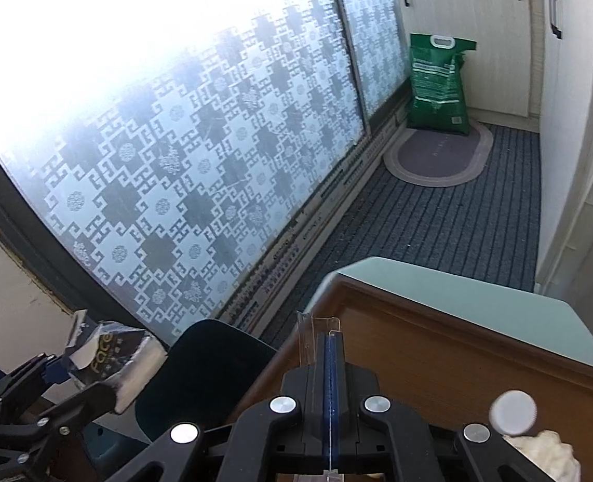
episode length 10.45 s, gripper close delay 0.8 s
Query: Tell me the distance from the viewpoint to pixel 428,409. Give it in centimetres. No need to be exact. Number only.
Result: 18
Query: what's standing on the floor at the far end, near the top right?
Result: It's a green plastic bag with a white handle area at the top.
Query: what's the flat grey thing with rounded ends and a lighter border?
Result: a floor mat
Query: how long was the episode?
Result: 10.45 s
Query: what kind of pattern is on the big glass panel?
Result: repeating geometric lattice with round medallions
